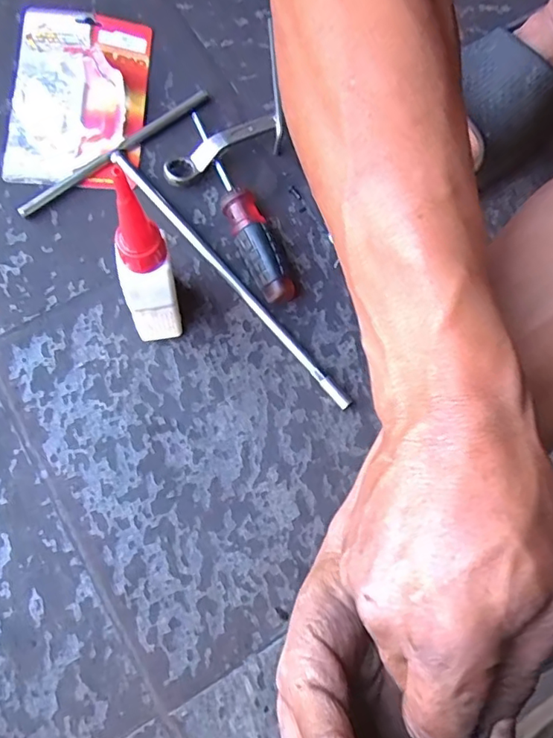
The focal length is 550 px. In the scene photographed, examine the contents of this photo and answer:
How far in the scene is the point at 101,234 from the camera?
0.45m

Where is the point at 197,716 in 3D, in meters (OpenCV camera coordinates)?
(-0.054, 0.237, 0.380)

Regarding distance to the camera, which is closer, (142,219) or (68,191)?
(142,219)

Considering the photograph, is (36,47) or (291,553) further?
(36,47)

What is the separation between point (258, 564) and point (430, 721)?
0.23 m

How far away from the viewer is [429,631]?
18.2cm

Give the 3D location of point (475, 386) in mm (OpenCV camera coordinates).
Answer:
(73, 6, 204)

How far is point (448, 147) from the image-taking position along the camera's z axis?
209mm

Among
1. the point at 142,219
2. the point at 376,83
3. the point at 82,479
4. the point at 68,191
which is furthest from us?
the point at 68,191

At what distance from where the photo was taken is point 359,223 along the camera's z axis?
0.723 feet

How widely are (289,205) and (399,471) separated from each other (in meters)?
0.32

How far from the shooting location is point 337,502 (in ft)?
1.38

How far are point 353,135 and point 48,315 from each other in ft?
1.01

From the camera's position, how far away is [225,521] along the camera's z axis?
40.9 centimetres

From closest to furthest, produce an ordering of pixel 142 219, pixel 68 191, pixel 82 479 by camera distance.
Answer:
1. pixel 142 219
2. pixel 82 479
3. pixel 68 191

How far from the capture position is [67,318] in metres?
0.43

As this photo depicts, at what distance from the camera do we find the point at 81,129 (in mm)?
456

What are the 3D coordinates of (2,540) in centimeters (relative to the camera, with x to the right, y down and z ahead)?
(-19.9, 12.4, 39.2)

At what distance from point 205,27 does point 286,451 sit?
1.301 ft

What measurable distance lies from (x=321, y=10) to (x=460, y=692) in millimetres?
245

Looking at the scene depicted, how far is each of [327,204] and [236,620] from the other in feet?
0.99

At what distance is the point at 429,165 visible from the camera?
0.687ft
